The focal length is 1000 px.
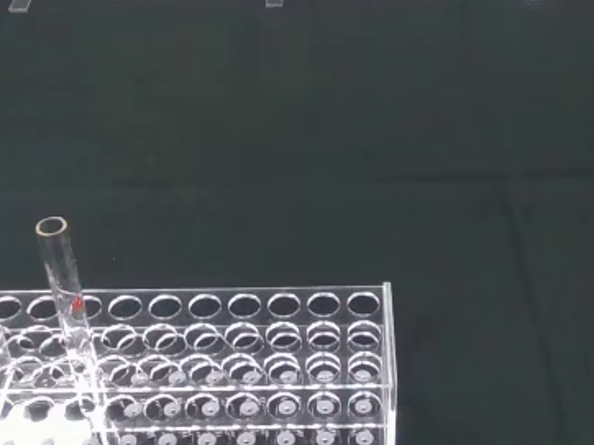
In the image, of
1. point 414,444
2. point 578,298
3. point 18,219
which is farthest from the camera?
point 18,219

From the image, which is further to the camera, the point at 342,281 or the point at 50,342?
the point at 342,281

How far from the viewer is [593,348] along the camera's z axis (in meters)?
0.666

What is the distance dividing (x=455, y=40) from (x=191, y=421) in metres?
0.523

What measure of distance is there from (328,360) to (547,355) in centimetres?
15.1

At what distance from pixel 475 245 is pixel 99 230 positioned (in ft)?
0.939

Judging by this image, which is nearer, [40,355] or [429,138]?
[40,355]

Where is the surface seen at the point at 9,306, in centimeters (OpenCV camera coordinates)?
(-18.0, 5.3, 63.9)

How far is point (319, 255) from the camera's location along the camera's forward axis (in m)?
0.744

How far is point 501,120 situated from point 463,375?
0.299 m

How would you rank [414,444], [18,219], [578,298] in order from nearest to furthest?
[414,444] < [578,298] < [18,219]

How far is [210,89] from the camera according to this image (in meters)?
0.920

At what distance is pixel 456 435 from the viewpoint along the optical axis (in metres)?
0.615

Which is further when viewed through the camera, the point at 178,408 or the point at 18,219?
the point at 18,219

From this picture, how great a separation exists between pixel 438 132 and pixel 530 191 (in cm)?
10.6

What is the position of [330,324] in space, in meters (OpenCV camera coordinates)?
(0.021, 0.065, 0.634)

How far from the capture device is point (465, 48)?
96.5cm

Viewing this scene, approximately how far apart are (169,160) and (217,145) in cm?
4.3

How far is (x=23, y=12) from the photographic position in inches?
40.87

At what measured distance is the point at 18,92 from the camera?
3.028 ft

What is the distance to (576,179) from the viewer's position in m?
0.806

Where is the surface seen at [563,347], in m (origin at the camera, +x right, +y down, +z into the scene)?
(0.179, 0.084, 0.668)

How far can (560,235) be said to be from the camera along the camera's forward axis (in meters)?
0.754
